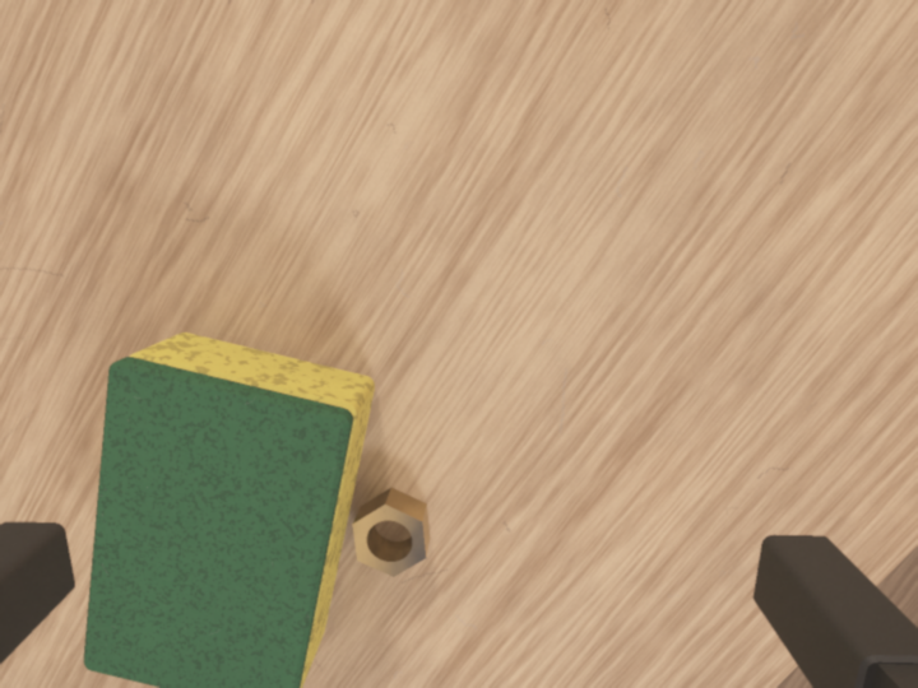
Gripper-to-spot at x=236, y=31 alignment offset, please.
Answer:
left by 0.048 meters, then up by 0.092 meters
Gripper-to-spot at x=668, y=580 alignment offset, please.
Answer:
right by 0.066 meters, then down by 0.054 meters
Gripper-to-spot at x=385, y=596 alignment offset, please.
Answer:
left by 0.016 meters, then down by 0.063 meters
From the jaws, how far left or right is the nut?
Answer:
left by 0.015 meters
